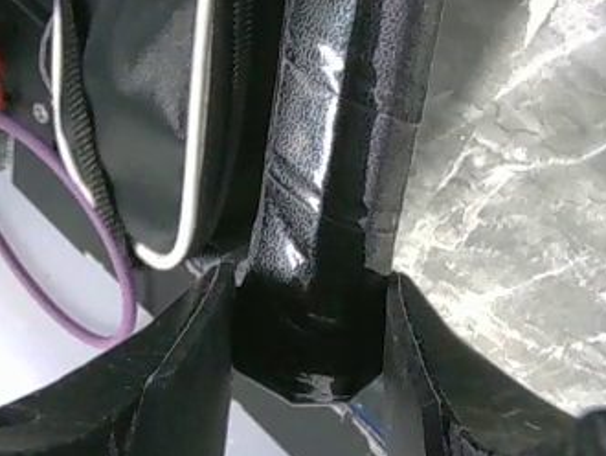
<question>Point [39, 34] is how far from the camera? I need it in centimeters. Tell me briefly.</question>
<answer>Looking through the camera, point [39, 34] is about 32.5 cm away.</answer>
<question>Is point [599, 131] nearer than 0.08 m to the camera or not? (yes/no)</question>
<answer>no</answer>
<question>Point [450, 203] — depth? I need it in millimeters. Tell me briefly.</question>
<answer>Along the camera's viewing axis, point [450, 203] is 233 mm out.</answer>
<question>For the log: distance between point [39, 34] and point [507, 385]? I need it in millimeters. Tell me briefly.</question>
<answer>The Euclidean distance from point [39, 34] to point [507, 385] measures 297 mm.</answer>
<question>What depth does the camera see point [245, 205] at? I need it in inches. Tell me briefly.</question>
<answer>Along the camera's viewing axis, point [245, 205] is 7.4 in out.</answer>
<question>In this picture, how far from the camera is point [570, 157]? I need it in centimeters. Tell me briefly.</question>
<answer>Measured from the camera, point [570, 157] is 20.1 cm away.</answer>
